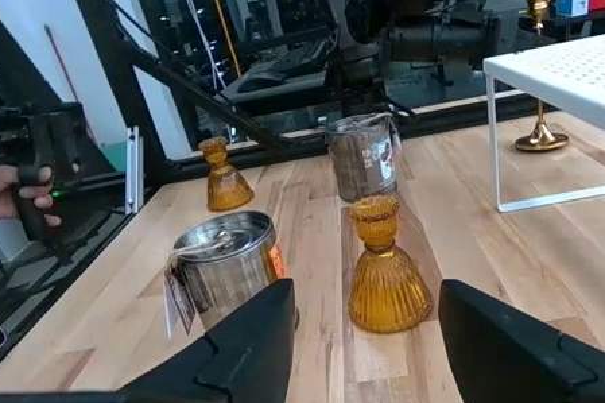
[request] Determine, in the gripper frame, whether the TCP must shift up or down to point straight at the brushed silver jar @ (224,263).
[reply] Move the gripper down.
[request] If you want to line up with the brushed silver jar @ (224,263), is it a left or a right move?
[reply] For the brushed silver jar @ (224,263), it's left.
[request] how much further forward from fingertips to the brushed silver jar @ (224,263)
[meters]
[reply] About 0.181m.
